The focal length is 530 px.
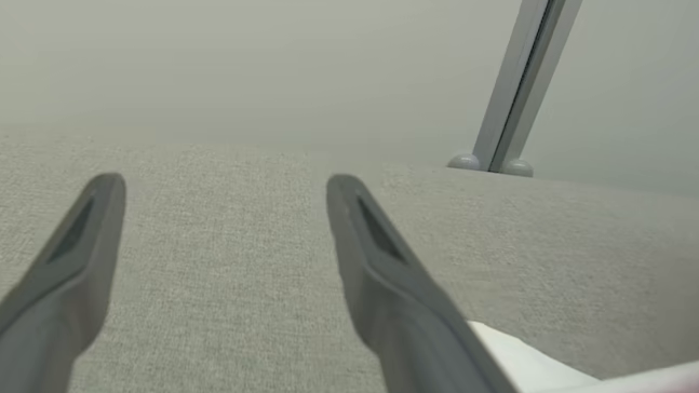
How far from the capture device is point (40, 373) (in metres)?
0.062

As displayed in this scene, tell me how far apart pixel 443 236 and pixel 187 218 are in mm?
154

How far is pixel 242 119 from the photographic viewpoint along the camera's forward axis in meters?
0.690

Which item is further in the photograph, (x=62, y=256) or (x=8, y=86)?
(x=8, y=86)

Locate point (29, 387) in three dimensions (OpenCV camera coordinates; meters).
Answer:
(-0.039, 0.024, 0.060)

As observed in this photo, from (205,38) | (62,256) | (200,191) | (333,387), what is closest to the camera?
(62,256)

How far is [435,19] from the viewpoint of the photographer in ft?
2.100

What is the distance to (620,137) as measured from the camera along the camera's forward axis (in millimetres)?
746

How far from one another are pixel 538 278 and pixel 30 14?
0.631 meters

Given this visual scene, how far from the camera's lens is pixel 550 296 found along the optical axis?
30.6 cm

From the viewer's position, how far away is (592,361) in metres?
0.270

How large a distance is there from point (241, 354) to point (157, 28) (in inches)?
20.10

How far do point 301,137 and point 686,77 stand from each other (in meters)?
0.467

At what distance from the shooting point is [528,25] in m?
0.657

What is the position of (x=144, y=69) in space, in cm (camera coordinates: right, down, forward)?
(-26.3, -16.4, 64.3)

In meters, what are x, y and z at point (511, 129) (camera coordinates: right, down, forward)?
(0.207, -0.090, 0.738)

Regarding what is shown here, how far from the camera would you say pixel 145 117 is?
67.7 centimetres

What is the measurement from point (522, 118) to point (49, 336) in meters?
0.717

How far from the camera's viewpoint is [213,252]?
0.284 metres

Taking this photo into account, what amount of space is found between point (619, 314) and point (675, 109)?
528 millimetres

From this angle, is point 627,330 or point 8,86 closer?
point 627,330

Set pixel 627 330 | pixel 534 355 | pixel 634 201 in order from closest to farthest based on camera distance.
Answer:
1. pixel 534 355
2. pixel 627 330
3. pixel 634 201

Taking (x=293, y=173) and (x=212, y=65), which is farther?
(x=212, y=65)
